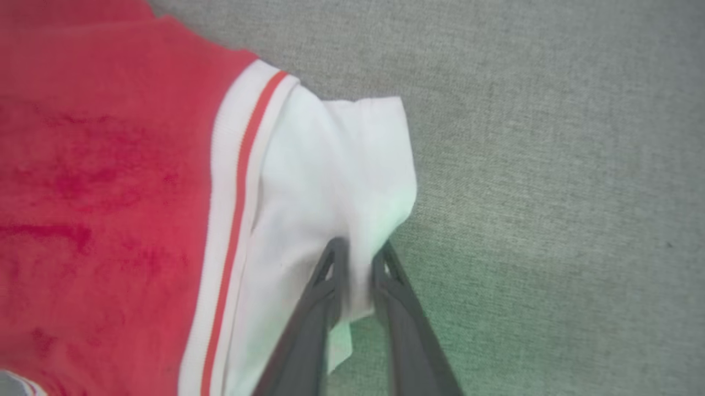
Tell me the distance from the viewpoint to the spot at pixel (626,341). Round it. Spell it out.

ten centimetres

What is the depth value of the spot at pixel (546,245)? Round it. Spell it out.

eleven centimetres

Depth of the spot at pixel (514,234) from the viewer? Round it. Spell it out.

eleven centimetres

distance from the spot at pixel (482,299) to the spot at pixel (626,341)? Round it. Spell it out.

six centimetres

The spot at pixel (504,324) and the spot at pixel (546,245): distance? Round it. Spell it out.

four centimetres

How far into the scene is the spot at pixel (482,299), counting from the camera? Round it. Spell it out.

eleven centimetres

